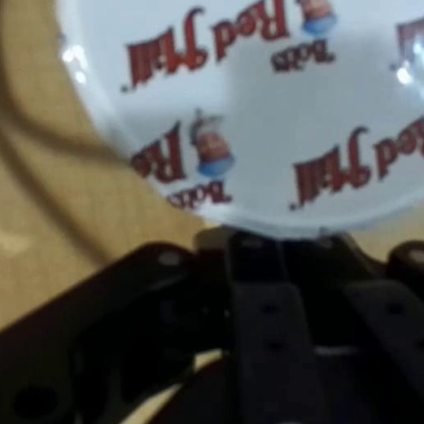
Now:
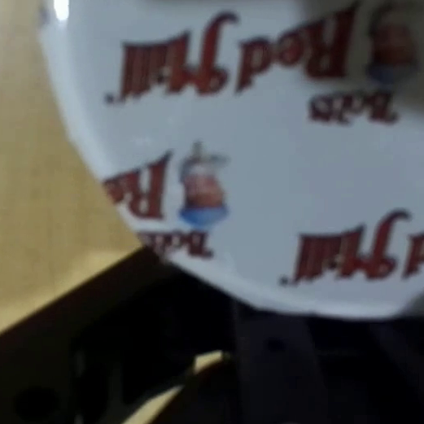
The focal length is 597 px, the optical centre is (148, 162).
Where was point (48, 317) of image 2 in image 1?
on the gripper
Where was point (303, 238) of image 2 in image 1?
moved
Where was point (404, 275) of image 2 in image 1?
moved
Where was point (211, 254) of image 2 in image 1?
moved
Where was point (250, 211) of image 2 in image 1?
moved
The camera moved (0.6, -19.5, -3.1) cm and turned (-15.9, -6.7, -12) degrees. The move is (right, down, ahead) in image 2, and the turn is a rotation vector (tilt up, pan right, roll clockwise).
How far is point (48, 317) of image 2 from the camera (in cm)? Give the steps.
Same point in image 1: it moves with the camera, so can't triangulate
Depth: about 10.2 cm
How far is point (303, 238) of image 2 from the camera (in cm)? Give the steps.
Same point in image 1: it moved, so can't triangulate
Depth: about 8.0 cm
